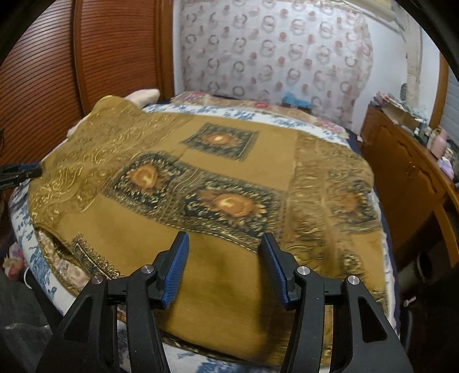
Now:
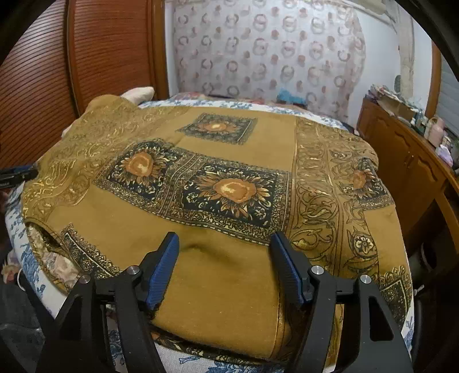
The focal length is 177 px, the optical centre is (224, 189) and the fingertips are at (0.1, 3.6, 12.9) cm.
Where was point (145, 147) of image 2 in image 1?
[151, 160]
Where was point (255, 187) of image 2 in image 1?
[252, 203]
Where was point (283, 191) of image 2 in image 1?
[278, 207]
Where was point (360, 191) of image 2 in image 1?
[350, 214]
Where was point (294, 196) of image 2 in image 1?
[288, 213]
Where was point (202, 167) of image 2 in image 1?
[204, 182]
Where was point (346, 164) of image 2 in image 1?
[341, 185]
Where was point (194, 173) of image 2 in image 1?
[196, 187]
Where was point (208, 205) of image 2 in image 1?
[207, 214]
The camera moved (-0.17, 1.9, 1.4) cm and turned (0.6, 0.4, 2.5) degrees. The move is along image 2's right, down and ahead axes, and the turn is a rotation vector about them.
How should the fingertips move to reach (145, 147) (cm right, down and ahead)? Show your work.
In image 1: (151, 160)
Lens distortion: too large to triangulate
Depth ≈ 19.7 cm
Right of the camera ≈ -9.6 cm
Down from the camera ≈ -5.1 cm
Offset = (right, down, depth) - fingertips = (-9.6, -5.1, 19.7) - (0.1, 3.6, 12.9) = (-9.7, -8.7, 6.8) cm
Between the fingers? no
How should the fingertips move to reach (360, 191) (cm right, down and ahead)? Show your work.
In image 1: (350, 214)
Lens distortion: too large to triangulate
Depth ≈ 13.5 cm
Right of the camera ≈ 13.2 cm
Down from the camera ≈ 0.2 cm
Offset = (right, down, depth) - fingertips = (13.2, 0.2, 13.5) - (0.1, 3.6, 12.9) = (13.1, -3.4, 0.6) cm
Between the fingers? no
